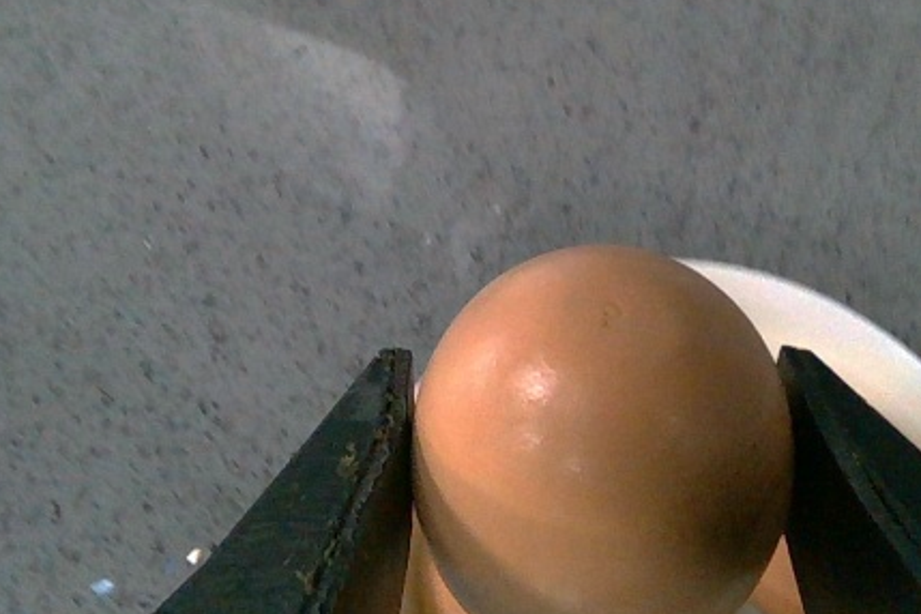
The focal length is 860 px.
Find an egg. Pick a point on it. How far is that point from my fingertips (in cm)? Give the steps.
Where the fingertips would meet: pixel (572, 379), depth ≈ 10.0 cm
Egg: pixel (602, 419), depth ≈ 8.2 cm
Forward = object depth − fingertip depth = 8.2 − 10.0 = -1.8 cm
Right of the fingertips ≈ 0.1 cm
Down from the fingertips ≈ 0.0 cm
Straight-line distance = √(forward² + right² + down²) = √((-1.8)² + 0.1² + 0.0²) = 1.8 cm
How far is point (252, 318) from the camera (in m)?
0.246
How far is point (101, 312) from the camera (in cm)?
25.2
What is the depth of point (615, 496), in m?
0.081
